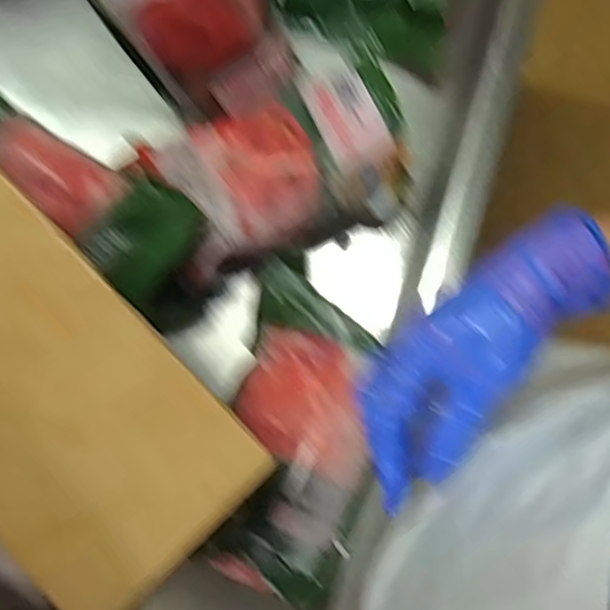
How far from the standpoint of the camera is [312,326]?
0.499 meters

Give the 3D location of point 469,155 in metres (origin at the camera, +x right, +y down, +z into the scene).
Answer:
(0.137, -0.124, 0.533)

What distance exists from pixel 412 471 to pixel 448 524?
0.034m

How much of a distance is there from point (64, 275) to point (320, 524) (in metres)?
0.241

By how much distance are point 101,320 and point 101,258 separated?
21.5 cm

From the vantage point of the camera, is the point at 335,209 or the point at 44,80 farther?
the point at 44,80

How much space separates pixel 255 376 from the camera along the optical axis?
0.502 meters

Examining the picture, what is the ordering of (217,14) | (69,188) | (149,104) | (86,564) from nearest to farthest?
(86,564) → (217,14) → (69,188) → (149,104)

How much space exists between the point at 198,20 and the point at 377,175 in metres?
0.170

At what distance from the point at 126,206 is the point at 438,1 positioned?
0.303 m

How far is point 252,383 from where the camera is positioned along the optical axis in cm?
49.9

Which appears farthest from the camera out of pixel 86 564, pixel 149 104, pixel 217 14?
pixel 149 104

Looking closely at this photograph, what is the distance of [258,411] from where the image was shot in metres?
0.480

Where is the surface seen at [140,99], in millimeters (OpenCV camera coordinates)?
(-145, -184, 592)

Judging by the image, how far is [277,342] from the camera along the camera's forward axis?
506 mm

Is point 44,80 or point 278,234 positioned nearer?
point 278,234

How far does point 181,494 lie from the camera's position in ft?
1.039

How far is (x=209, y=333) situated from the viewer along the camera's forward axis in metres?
0.559

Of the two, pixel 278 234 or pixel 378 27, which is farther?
pixel 378 27

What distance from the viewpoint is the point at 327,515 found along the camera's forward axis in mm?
449

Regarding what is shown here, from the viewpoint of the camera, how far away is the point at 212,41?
1.597 feet

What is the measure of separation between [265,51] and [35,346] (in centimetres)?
30.0

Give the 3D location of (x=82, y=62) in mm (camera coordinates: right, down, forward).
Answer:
(-200, -219, 604)
